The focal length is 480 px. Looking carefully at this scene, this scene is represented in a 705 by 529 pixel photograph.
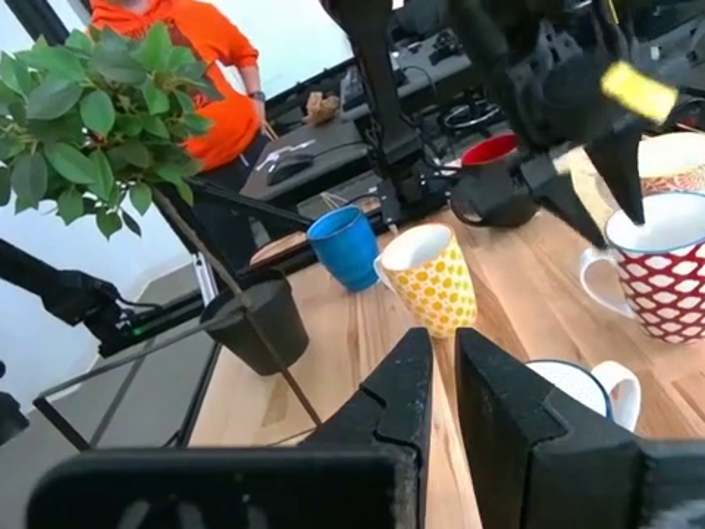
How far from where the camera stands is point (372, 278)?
686mm

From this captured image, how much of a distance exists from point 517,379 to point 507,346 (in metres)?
0.418

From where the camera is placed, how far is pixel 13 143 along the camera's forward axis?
414 mm

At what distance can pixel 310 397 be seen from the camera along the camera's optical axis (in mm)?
548

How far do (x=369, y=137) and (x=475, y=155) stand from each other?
0.185 metres

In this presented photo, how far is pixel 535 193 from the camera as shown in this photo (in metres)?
0.318

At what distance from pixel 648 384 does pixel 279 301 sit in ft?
1.313

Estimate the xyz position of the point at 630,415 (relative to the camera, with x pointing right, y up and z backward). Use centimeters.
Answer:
(17.4, -9.4, -28.1)

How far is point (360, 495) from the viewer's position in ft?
0.119

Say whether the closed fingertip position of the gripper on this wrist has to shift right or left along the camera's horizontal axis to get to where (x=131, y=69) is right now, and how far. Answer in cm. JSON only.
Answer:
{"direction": "left", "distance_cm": 20.7}

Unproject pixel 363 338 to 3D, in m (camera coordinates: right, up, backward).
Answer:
(0.015, -0.092, -0.596)

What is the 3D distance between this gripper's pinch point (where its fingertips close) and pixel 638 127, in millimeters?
278

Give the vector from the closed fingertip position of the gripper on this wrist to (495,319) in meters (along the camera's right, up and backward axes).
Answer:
(0.135, -0.041, -0.402)

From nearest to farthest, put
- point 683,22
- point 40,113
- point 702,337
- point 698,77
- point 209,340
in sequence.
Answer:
point 702,337, point 40,113, point 209,340, point 698,77, point 683,22

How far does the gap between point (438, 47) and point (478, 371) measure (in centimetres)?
120.9

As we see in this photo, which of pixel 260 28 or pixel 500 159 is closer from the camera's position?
pixel 500 159

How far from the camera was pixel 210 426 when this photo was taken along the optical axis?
58.8cm

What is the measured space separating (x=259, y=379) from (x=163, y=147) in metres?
0.305

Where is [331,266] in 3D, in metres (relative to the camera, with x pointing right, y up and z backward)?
(-0.028, -0.003, -0.675)

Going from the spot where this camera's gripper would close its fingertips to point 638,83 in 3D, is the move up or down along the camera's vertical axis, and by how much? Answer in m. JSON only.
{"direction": "up", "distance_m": 0.121}

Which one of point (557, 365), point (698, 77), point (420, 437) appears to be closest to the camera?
point (420, 437)

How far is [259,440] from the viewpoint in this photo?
529mm

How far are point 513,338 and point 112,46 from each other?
17.87 inches

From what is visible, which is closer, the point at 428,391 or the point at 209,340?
the point at 428,391

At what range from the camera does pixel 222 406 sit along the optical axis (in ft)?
2.016

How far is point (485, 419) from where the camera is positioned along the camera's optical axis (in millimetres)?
77
